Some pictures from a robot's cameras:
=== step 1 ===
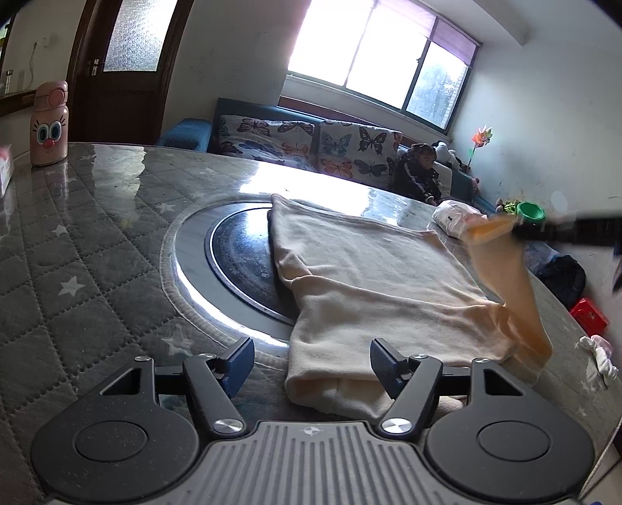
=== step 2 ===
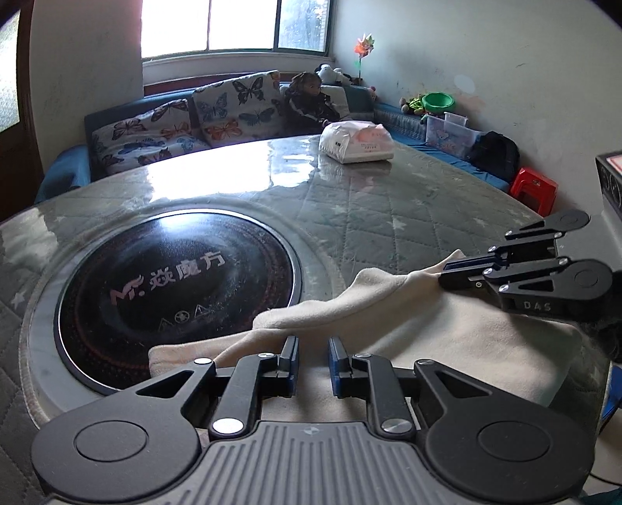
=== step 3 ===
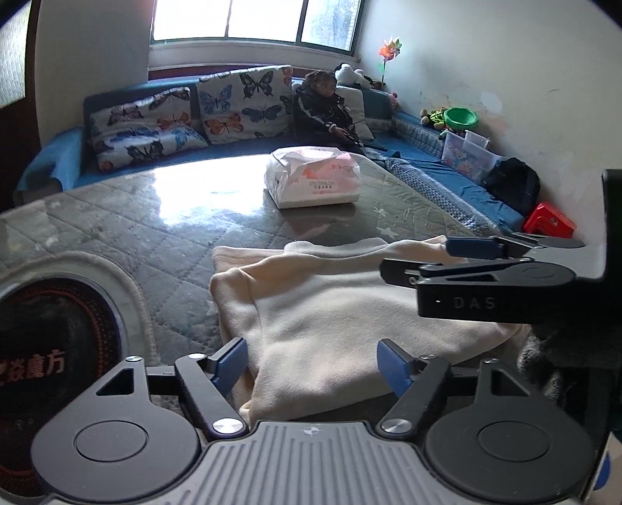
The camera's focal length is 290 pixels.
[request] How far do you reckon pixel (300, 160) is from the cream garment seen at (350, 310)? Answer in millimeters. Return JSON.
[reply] {"answer_mm": 222}
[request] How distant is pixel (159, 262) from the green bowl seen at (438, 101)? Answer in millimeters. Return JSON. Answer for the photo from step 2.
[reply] {"answer_mm": 2380}
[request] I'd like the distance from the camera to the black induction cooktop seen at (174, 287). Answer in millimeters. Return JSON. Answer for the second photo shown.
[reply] {"answer_mm": 225}
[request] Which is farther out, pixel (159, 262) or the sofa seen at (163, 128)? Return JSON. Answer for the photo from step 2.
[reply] {"answer": "sofa seen at (163, 128)"}
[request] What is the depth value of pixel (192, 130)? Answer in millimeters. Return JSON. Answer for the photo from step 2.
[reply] {"answer_mm": 1483}
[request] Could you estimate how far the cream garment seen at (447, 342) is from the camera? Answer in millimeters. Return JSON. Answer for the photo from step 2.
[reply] {"answer_mm": 173}
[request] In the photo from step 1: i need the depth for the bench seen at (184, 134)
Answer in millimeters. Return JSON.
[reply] {"answer_mm": 1085}
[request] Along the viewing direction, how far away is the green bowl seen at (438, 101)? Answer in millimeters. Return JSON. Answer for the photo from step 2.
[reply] {"answer_mm": 1835}
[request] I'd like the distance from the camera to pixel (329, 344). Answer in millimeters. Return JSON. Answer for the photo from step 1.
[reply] {"answer_mm": 190}
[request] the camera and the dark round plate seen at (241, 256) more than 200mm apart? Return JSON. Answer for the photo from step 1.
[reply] {"answer": true}
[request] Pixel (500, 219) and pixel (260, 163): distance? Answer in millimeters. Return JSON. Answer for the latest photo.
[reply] {"answer_mm": 1353}
